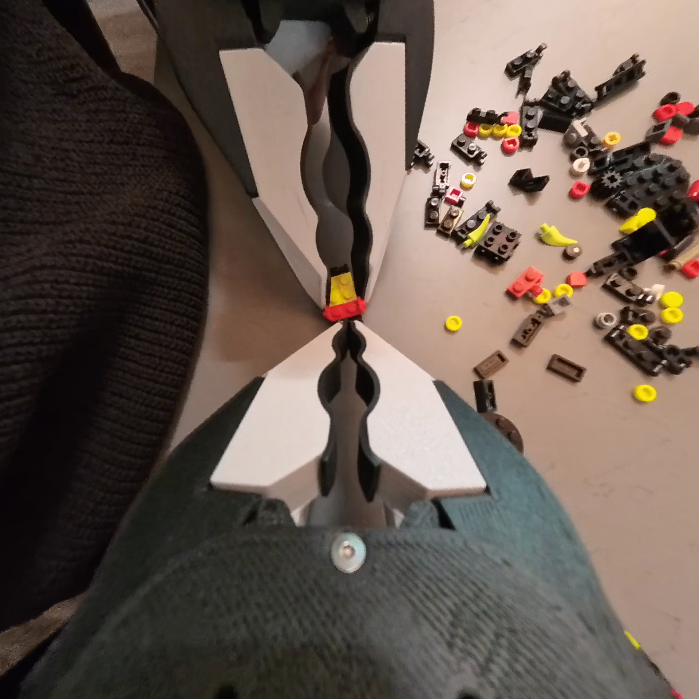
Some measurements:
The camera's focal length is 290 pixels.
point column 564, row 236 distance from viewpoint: 160 mm.
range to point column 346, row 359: 163 mm.
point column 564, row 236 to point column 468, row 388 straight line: 98 mm.
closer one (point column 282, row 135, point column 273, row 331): Point column 282, row 135.
